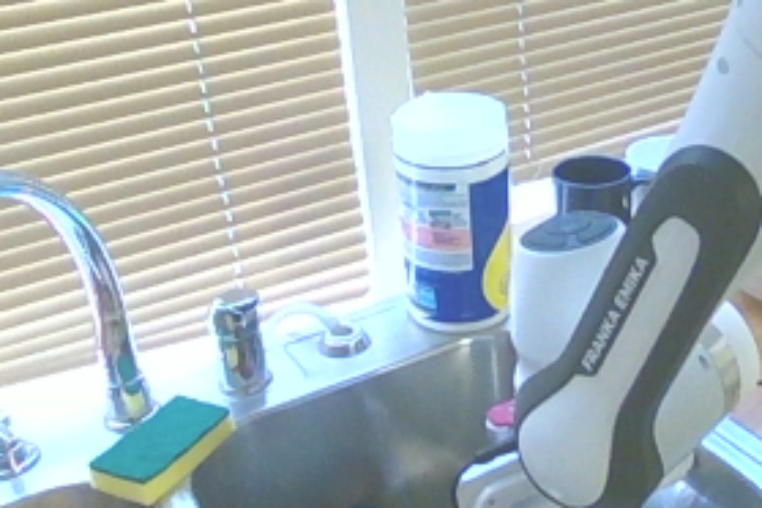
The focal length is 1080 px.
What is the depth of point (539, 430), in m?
0.638
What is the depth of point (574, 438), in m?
0.620
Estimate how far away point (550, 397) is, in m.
0.631
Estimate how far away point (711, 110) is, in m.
0.555
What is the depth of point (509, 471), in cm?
78.3
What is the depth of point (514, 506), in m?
0.787
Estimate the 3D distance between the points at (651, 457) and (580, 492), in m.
0.049
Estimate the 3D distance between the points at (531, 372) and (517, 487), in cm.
8.9
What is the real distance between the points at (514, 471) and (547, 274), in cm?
16.4
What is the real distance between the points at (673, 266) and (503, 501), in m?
0.296
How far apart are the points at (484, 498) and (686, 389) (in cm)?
19.7
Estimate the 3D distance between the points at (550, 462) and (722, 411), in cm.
11.9
